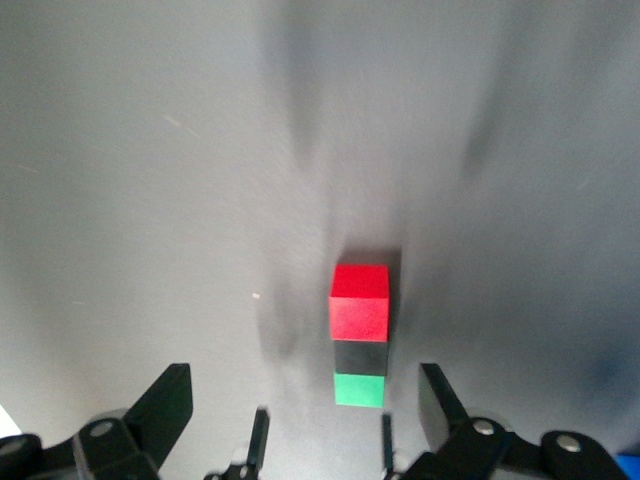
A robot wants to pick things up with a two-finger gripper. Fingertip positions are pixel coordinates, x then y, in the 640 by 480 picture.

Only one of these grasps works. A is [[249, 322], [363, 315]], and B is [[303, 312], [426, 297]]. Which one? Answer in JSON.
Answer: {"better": "B", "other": "finger_hits_object"}

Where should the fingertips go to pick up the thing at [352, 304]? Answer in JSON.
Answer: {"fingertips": [[315, 287], [406, 288]]}

